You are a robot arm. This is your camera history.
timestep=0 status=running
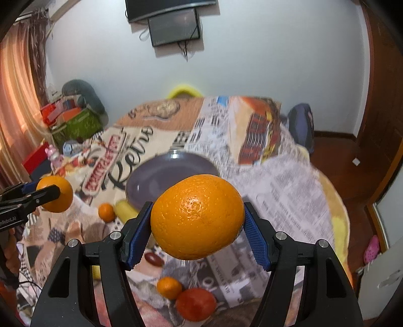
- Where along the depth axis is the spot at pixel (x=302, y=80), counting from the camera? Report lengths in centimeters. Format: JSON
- {"value_cm": 100.7}
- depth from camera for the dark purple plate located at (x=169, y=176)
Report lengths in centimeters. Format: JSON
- {"value_cm": 33.5}
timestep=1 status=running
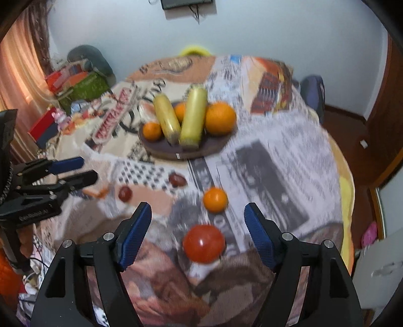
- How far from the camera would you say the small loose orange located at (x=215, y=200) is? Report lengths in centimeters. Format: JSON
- {"value_cm": 19.7}
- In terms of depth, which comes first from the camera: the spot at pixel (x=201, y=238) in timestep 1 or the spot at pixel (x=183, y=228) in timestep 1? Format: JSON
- {"value": "spot at pixel (x=201, y=238) in timestep 1"}
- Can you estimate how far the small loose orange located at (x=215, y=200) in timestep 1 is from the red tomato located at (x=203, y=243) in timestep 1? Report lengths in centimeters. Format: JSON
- {"value_cm": 6.3}
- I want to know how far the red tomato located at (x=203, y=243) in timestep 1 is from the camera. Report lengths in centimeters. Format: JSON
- {"value_cm": 15.0}
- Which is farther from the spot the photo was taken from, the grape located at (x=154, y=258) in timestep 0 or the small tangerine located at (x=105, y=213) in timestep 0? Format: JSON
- {"value": "small tangerine"}
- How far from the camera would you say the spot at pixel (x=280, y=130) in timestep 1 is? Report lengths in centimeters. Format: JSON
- {"value_cm": 27.7}
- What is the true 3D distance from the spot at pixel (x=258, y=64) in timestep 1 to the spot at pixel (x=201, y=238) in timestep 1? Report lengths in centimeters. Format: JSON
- {"value_cm": 56.4}
